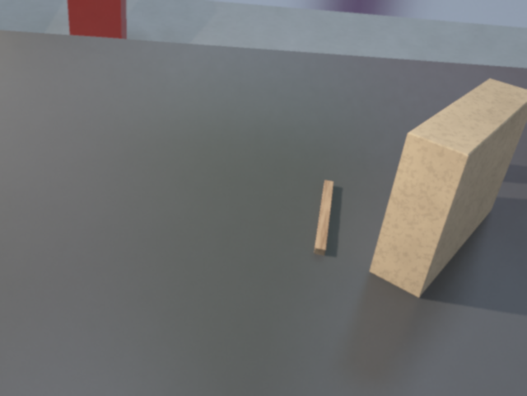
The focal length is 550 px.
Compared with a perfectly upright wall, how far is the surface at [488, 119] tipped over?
90°

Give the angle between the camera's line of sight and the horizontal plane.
32°

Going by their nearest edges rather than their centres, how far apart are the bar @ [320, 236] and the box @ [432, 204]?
1.4 inches

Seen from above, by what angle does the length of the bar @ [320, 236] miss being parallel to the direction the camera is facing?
5°

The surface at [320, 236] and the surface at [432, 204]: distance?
4.1 inches

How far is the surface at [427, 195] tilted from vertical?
0°

